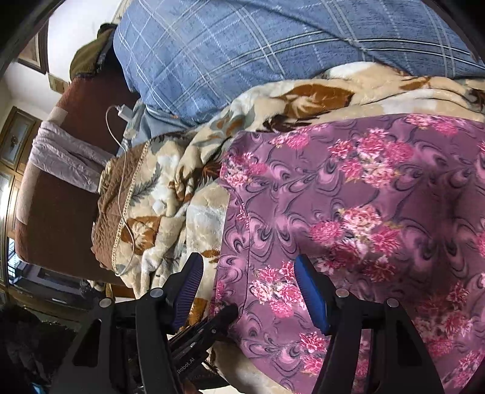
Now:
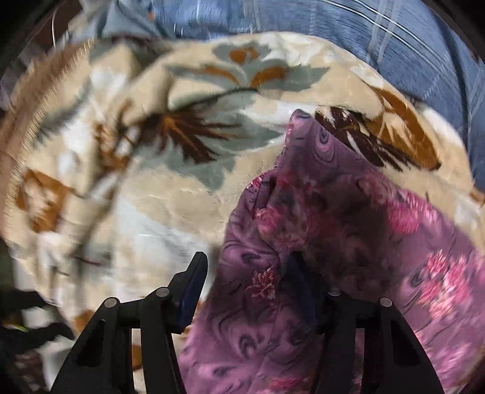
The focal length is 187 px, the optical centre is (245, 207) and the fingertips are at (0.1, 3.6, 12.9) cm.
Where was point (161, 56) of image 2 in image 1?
[191, 139]
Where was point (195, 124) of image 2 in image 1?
[217, 165]
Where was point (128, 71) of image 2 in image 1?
[177, 152]
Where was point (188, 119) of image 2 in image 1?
[213, 164]
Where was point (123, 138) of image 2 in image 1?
[186, 186]
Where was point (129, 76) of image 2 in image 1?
[179, 155]
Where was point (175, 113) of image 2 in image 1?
[206, 164]
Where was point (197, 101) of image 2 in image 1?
[213, 154]
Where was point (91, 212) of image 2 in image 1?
[176, 224]
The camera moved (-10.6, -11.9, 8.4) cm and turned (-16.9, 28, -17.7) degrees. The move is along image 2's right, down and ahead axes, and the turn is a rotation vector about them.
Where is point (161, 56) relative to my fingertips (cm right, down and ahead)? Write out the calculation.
In image 1: (191, 139)
Lens distortion: too large to triangulate
Depth ≈ 13.9 cm
Right of the camera ≈ -9.2 cm
Down from the camera ≈ -16.5 cm
Offset = (right, down, depth) − fingertips = (-9.2, -16.5, 13.9) − (0.1, 3.6, 12.9) = (-9.3, -20.1, 1.0) cm
Between the fingers? no
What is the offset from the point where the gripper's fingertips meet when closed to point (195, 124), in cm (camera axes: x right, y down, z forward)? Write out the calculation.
In image 1: (217, 165)
Lens distortion: large, but it has little effect on this depth
Without the rotation = (217, 165) rotated by (16.9, -28, 17.7) degrees = (127, 56)
Parallax in x = 127 − 195 = -68 px
Pixels from centre = 127 − 245 = -118 px
Depth = (focal length × move right − pixels from centre × move ahead) ÷ parallax = (187 × (-10.6) − (-118) × 8.4) ÷ (-68) = (-1982.2 − (-991.2)) ÷ (-68) = -991 ÷ (-68) = 14.6 cm
Right of the camera ≈ -4.2 cm
Down from the camera ≈ -7.1 cm
Offset = (right, down, depth) − fingertips = (-4.2, -7.1, 14.6) − (0.1, 3.6, 12.9) = (-4.3, -10.7, 1.7) cm
Between the fingers? no
